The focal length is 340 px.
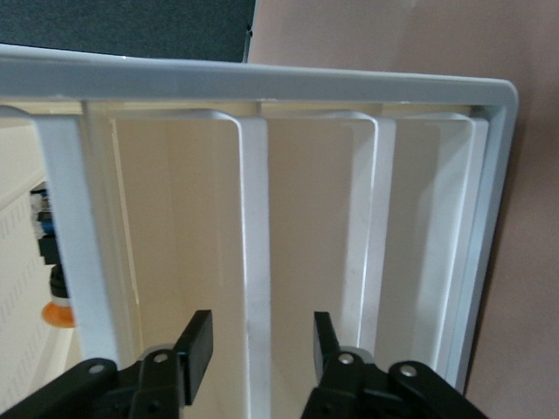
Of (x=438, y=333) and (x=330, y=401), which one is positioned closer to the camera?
(x=330, y=401)

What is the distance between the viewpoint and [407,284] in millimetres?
248

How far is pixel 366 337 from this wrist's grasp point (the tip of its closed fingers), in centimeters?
6.0

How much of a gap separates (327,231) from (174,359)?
14.5 cm

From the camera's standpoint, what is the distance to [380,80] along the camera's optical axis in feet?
0.473

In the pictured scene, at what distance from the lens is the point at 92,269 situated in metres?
0.123

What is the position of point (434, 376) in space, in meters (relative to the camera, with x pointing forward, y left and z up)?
(0.106, -0.048, -0.052)

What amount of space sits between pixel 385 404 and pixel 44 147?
0.136 m

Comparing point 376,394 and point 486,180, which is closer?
point 376,394

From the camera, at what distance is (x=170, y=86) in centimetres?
11.2

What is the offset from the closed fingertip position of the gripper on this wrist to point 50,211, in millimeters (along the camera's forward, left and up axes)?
(2, 105, 63)

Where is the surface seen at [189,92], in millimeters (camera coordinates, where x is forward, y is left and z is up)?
(115, 32, 41)

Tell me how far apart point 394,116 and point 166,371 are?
0.145 metres

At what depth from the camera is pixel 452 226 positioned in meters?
0.210

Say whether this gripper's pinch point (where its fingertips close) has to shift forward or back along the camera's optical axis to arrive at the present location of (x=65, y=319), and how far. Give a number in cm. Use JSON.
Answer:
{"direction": "forward", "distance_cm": 2.5}

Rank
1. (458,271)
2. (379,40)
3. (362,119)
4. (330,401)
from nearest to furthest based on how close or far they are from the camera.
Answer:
1. (330,401)
2. (362,119)
3. (458,271)
4. (379,40)

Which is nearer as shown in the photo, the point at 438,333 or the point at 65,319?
the point at 65,319

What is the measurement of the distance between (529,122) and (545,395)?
0.155 metres

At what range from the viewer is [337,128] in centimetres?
19.7

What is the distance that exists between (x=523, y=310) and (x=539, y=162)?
8.6 cm

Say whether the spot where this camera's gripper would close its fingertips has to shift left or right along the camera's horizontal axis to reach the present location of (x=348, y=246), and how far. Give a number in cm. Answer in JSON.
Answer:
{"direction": "right", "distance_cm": 4.7}

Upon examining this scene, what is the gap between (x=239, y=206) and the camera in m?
0.140

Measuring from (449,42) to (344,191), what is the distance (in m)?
0.133

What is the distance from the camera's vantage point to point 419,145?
204 millimetres

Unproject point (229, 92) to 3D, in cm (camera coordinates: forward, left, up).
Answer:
(12.0, 1.9, 4.3)

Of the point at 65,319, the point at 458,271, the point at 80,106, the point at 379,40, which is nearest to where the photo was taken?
the point at 80,106

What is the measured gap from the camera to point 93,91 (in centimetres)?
10.4
